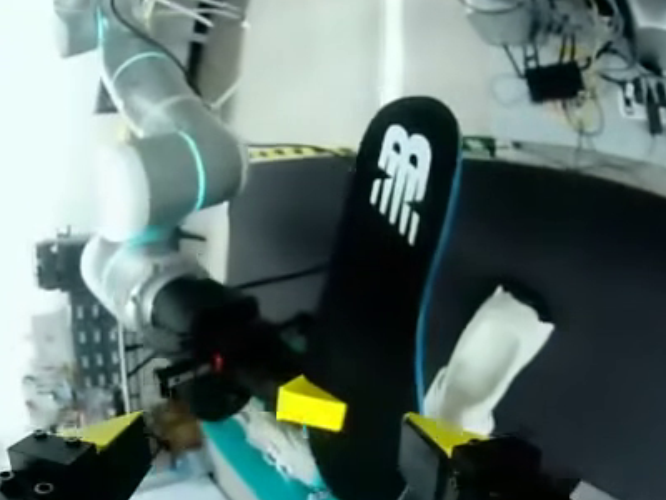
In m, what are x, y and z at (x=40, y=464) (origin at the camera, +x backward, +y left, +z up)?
(-0.047, 0.064, -0.047)

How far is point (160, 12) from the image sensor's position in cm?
208.7

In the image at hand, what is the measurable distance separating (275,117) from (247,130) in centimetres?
31.0

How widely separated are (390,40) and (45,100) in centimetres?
253.6

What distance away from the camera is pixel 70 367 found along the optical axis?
88.56 inches

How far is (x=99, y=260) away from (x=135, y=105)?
0.647 feet

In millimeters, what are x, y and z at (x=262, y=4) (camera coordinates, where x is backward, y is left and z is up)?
(-2145, 439, 1874)

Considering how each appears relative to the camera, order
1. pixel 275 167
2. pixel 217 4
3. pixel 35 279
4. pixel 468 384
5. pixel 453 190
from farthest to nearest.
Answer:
pixel 217 4, pixel 35 279, pixel 275 167, pixel 468 384, pixel 453 190

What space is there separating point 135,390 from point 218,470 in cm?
115.7

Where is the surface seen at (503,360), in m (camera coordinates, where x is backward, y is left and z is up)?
(-0.359, -0.202, -0.120)

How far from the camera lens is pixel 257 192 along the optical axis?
0.837 m

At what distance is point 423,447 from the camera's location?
88 millimetres

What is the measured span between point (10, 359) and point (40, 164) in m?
1.708

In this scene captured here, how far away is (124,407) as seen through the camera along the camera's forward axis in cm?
251.2

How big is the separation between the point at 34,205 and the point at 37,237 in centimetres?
26.2

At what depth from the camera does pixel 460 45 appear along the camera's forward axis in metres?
1.190

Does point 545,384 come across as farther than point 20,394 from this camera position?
No

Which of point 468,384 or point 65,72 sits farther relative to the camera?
point 65,72

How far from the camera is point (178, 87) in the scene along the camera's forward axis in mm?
375

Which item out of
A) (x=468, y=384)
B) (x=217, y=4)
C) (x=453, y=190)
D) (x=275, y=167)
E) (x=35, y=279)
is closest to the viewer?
(x=453, y=190)

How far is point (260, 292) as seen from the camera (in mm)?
825

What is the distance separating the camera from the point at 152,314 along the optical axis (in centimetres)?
27.1
